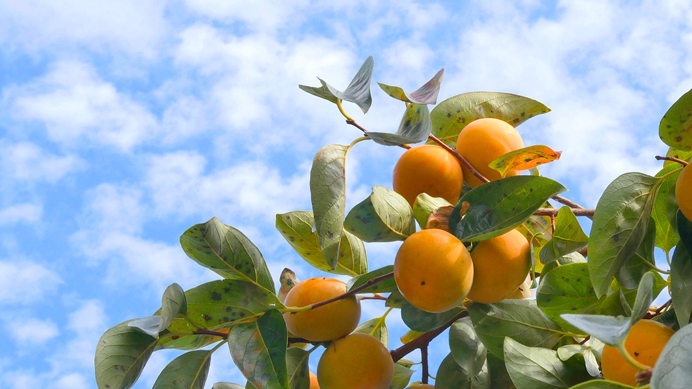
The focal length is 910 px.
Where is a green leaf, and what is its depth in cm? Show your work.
Pixel: (329, 198)
Endpoints: (329, 145), (329, 265)
Size in pixels = 265 - 145 = 120 px
Real size ≈ 10.4 cm
Depth = focal length * real size / size in pixels = 910 * 10.4 / 120 = 78.9 cm
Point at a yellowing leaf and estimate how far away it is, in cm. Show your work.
Pixel: (525, 158)
Endpoints: (488, 165), (561, 151)
Size in pixels = sqrt((561 - 488)^2 + (165 - 151)^2) = 74 px
Real size ≈ 6.6 cm
Depth = focal length * real size / size in pixels = 910 * 6.6 / 74 = 81.2 cm
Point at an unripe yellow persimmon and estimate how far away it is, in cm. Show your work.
Pixel: (433, 271)
Endpoints: (418, 231), (448, 309)
Size in pixels = sqrt((448 - 418)^2 + (309 - 231)^2) = 84 px
Real size ≈ 6.8 cm
Depth = focal length * real size / size in pixels = 910 * 6.8 / 84 = 73.7 cm
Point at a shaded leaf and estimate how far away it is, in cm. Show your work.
Pixel: (500, 206)
Endpoints: (450, 228), (558, 182)
Size in pixels = sqrt((558 - 450)^2 + (228 - 182)^2) = 117 px
Real size ≈ 9.7 cm
Depth = focal length * real size / size in pixels = 910 * 9.7 / 117 = 75.4 cm
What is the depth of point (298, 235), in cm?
90.8
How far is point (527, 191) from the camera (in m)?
0.743
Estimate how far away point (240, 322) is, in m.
0.816
